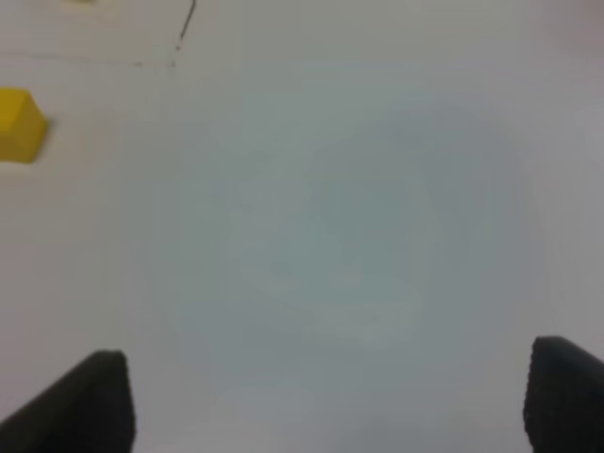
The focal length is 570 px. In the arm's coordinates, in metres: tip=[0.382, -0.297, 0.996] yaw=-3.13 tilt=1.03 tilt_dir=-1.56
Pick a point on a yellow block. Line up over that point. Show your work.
Yellow block: pixel (19, 125)
Spot straight below the gripper: below the image
Gap right in the image ≈ -0.193 m
Gap up in the image ≈ 0.254 m
Image right, in the arm's axes = (cos(yaw), sin(yaw)) = (cos(-3.13), sin(-3.13)) = (-1.000, -0.012)
Image up, in the arm's axes = (-sin(yaw), cos(yaw)) = (0.012, -1.000)
Move = gap right × image right + gap up × image up = -0.193 × (-1.000, -0.012) + 0.254 × (0.012, -1.000) = (0.196, -0.252) m
New position = tip + move = (0.382, -0.297) + (0.196, -0.252) = (0.578, -0.549) m
Length of the move = √(0.196² + (-0.252)²) = 0.319 m
Lined up before the move (within 0.02 m)? 0.319 ≥ 0.02, so no
